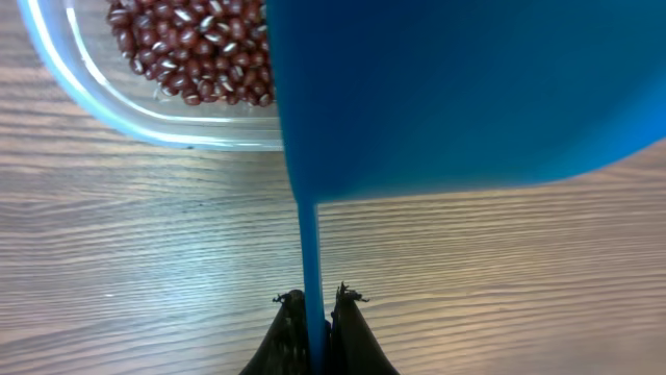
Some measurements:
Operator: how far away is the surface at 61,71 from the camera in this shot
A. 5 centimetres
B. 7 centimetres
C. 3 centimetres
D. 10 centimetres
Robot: D
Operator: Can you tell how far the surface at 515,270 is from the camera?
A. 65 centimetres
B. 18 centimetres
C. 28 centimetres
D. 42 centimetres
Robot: C
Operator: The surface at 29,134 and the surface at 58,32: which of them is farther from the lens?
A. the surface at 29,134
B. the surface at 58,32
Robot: A
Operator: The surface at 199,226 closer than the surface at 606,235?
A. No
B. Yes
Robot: B
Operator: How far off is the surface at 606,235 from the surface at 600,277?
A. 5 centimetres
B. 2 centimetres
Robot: A
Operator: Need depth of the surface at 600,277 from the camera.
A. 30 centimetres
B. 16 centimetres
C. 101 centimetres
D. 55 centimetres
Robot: A
